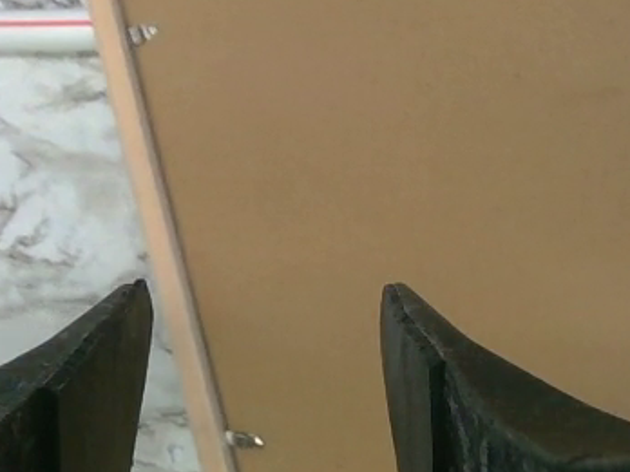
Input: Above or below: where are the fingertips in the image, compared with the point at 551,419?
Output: The fingertips appear above the point at 551,419 in the image.
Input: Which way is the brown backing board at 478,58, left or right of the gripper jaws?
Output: I'd say right.
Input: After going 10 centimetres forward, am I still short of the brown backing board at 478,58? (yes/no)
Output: Yes.
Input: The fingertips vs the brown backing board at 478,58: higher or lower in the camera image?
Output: The fingertips are lower in the camera image.
